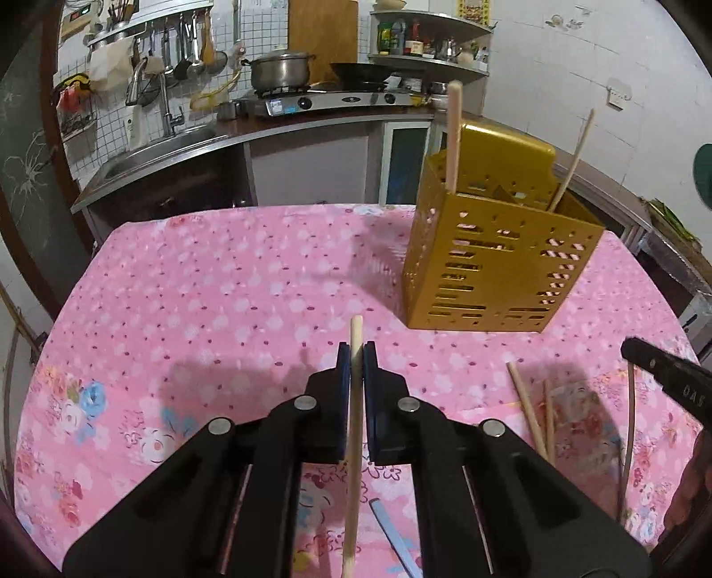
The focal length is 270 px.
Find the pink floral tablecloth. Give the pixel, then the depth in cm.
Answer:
(223, 289), 25.5 cm

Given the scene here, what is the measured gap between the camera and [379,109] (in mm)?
1016

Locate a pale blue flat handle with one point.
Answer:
(396,538)

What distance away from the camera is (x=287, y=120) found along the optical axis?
835 millimetres

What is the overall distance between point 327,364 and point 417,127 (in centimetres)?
125.8

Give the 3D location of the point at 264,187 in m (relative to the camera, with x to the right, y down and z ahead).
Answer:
(-0.337, -0.353, 0.932)

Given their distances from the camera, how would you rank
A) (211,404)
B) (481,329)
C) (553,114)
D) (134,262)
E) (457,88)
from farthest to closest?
1. (553,114)
2. (134,262)
3. (481,329)
4. (211,404)
5. (457,88)

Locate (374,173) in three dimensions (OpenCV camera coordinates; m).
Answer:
(0.086, -0.510, 1.204)

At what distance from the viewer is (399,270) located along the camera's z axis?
290mm

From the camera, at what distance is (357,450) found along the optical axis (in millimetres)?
102

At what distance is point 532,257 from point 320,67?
1528 millimetres

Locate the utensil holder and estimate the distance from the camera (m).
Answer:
[499, 267], 0.185 m

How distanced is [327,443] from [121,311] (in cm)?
29.5

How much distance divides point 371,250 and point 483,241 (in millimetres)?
154

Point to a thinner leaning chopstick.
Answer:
(574, 160)

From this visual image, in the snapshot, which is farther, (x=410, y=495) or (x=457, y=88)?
(x=410, y=495)

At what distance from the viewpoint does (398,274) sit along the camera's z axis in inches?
11.28

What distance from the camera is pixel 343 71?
992mm

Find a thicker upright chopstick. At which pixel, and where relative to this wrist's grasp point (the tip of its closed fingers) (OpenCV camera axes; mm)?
(453, 138), offset (47, -105, -16)

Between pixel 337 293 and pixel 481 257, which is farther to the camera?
pixel 337 293

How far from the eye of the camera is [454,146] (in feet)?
0.392

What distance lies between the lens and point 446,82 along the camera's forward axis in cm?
139.8
